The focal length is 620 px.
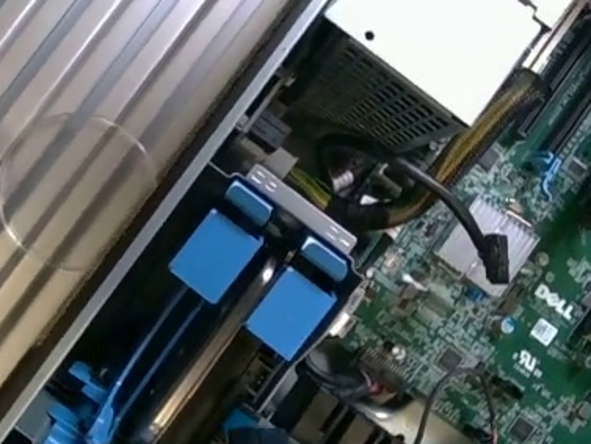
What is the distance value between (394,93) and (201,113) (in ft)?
0.561

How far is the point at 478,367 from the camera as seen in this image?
0.370 m

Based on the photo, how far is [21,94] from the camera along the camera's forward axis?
1.150 ft

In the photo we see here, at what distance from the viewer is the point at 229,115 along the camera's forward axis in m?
0.196

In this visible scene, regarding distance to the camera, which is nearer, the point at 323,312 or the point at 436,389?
the point at 323,312

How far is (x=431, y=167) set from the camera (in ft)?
0.947

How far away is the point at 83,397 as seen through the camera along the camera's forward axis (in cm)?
23.3

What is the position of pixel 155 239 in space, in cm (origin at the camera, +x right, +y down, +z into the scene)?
(-5.2, 0.6, 22.4)

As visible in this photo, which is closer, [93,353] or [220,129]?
[220,129]

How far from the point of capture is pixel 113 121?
0.360 metres

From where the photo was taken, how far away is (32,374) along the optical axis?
18.5 cm

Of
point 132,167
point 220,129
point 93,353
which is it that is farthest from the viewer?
point 132,167

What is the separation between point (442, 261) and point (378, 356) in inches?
2.59

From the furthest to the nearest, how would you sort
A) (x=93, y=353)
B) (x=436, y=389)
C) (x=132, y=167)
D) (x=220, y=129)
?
(x=132, y=167)
(x=436, y=389)
(x=93, y=353)
(x=220, y=129)

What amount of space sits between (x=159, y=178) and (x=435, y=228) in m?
0.164

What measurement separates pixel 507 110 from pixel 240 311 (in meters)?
0.154

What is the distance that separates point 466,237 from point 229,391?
7.77 inches

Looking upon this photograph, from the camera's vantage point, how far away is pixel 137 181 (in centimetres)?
36.3

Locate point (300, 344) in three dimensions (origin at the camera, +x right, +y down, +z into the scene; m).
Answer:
(0.001, 0.042, 0.214)

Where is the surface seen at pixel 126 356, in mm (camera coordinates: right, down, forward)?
(-65, 52, 232)

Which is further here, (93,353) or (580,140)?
(580,140)

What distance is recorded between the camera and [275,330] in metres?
0.212

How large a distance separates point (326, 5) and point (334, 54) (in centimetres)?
2.4
